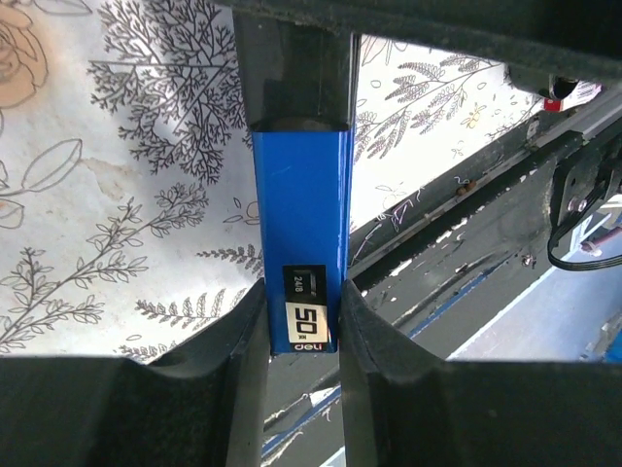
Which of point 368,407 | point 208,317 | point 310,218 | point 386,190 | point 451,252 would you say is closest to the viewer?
point 368,407

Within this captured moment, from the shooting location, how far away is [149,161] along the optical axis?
121 millimetres

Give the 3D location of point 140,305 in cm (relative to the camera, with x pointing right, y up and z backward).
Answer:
(-6.5, -2.5, -14.1)

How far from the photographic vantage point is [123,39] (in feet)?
0.342

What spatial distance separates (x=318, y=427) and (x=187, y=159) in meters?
0.186

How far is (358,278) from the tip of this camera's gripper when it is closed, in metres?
0.072

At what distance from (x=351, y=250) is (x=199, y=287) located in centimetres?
9.4

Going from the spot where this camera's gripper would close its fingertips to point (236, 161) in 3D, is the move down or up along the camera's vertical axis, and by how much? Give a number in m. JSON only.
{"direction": "up", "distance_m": 0.047}

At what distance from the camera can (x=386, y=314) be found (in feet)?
0.756

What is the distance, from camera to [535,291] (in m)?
0.342

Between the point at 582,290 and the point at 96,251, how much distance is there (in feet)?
1.557

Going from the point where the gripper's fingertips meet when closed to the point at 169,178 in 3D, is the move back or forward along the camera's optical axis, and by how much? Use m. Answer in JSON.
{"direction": "back", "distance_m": 0.022}

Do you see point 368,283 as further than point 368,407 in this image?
Yes

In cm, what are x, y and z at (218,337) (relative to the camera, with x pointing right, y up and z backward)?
(-2.2, -2.3, -8.9)

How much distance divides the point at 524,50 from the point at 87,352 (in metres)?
0.158

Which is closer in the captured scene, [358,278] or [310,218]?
[310,218]

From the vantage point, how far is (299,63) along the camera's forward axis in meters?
0.082

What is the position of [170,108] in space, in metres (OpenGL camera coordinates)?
(-0.045, 0.041, -0.118)

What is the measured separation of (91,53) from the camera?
10.2 cm

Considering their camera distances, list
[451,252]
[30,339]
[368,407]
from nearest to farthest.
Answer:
[368,407], [30,339], [451,252]

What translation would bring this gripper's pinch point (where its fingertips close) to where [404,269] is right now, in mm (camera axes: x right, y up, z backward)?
(57, 0, -71)

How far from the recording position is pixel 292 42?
0.261 ft

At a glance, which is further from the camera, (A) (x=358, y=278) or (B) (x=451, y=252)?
(B) (x=451, y=252)

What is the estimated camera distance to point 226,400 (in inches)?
2.48

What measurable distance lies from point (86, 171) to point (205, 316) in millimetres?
74

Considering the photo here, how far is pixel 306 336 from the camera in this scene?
4.93 inches
